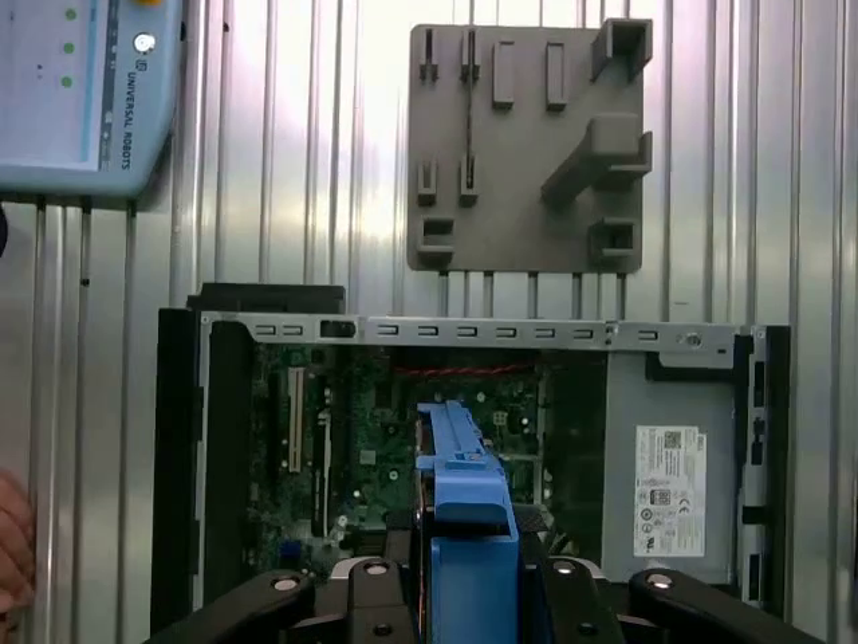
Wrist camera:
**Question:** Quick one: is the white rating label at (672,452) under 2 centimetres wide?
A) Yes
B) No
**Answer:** B

